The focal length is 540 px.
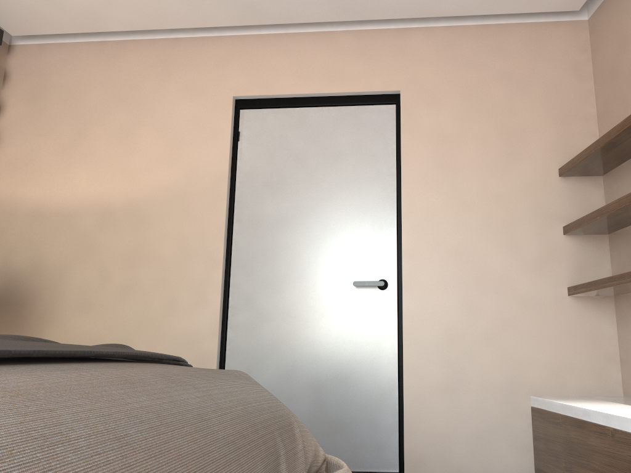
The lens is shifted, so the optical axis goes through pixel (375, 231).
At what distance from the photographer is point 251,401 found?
1.04 m

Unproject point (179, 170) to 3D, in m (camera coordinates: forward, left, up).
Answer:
(3.16, 1.14, 0.35)

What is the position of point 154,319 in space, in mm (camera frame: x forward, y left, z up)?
(2980, 1211, -489)

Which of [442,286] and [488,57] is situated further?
[488,57]

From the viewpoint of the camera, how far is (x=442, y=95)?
10.3 ft

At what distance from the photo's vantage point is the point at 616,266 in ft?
9.19

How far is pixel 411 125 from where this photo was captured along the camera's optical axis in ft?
10.2

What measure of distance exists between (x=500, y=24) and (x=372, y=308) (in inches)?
71.8

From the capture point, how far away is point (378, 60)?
3.21m

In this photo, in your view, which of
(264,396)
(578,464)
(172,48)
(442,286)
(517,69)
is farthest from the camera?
(172,48)

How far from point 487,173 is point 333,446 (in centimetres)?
168

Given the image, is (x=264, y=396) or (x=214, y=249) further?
(x=214, y=249)

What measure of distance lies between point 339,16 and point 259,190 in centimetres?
111

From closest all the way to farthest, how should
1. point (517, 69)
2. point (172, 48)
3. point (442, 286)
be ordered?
1. point (442, 286)
2. point (517, 69)
3. point (172, 48)

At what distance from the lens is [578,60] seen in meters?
3.12

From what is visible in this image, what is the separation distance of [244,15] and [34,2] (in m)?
1.15

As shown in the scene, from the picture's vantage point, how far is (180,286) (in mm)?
3011

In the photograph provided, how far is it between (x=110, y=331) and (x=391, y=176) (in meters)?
1.78

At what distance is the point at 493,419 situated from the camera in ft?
8.98

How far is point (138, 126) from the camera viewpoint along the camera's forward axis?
3242mm

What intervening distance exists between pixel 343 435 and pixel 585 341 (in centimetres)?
134

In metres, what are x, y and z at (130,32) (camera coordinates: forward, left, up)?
(3.38, 1.53, 1.24)

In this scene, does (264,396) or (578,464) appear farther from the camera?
(578,464)
